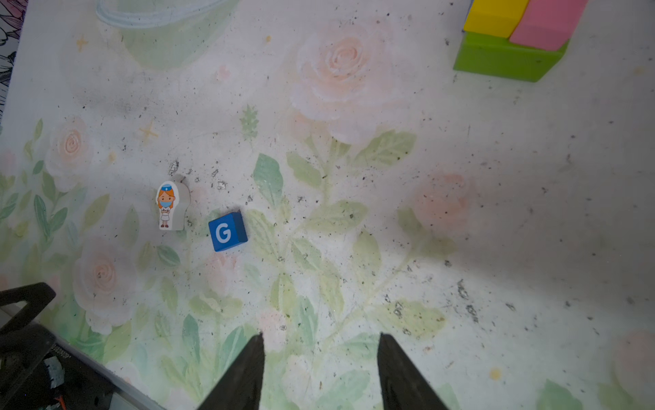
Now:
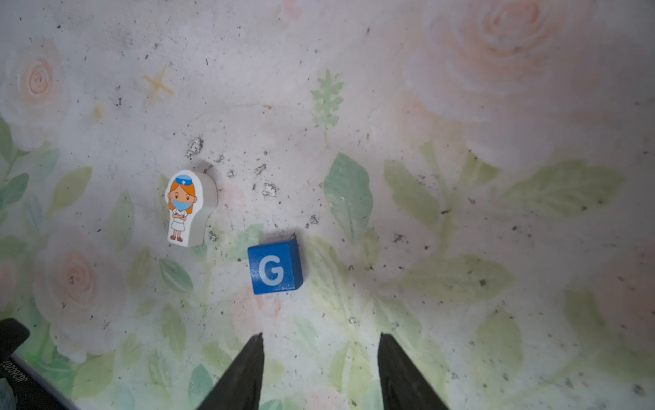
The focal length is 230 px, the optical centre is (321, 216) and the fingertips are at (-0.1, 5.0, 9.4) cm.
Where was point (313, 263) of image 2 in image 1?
[252, 227]
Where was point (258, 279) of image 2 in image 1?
[216, 240]
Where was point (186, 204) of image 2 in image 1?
[169, 202]
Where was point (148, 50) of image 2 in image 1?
[141, 112]
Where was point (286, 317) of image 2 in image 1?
[240, 267]
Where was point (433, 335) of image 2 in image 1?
[328, 257]
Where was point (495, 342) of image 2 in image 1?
[364, 252]
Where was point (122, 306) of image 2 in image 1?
[134, 286]
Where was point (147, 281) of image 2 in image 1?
[150, 263]
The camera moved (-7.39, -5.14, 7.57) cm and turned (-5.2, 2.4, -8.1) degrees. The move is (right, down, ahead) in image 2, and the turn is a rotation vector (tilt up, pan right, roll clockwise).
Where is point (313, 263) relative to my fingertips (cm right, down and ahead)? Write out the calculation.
In image 1: (252, 227)
Lens distortion: small
With the camera's turn undone = (252, 227) rotated by (5.2, -2.4, 8.1) degrees = (242, 196)
Disparity in x = 242 - 313 = -71 px
Pixels from centre = 242 - 321 = -79 px
Depth = (focal length * move right - pixels from centre * move ahead) / disparity = (230 * (-7.39) - (-79) * 7.57) / (-71) = (-1699.7 - (-598.03)) / (-71) = -1101.67 / (-71) = 15.5 cm
Right of the camera ≈ -0.5 cm
Down from the camera ≈ 3.0 cm
From the fingertips = (right, down, depth) - fingertips = (-0.5, 3.0, 15.5) - (-0.1, 5.0, 9.4) = (-0.4, -2.0, 6.1) cm
Would the fingertips close on that exact spot? no
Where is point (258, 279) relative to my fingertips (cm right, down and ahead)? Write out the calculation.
In image 1: (216, 240)
Lens distortion: small
With the camera's turn undone = (216, 240) rotated by (5.2, -2.4, 8.1) degrees = (204, 203)
Disparity in y = 203 - 279 = -76 px
Pixels from centre = 203 - 216 = -13 px
Depth = (focal length * move down - pixels from centre * move ahead) / disparity = (230 * (-5.14) - (-13) * 7.57) / (-76) = (-1182.2 - (-98.41)) / (-76) = -1083.79 / (-76) = 14.3 cm
Right of the camera ≈ -3.9 cm
Down from the camera ≈ 3.6 cm
From the fingertips = (right, down, depth) - fingertips = (-3.9, 3.6, 14.3) - (-0.1, 5.0, 9.4) = (-3.8, -1.4, 4.9) cm
Would the fingertips close on that exact spot? no
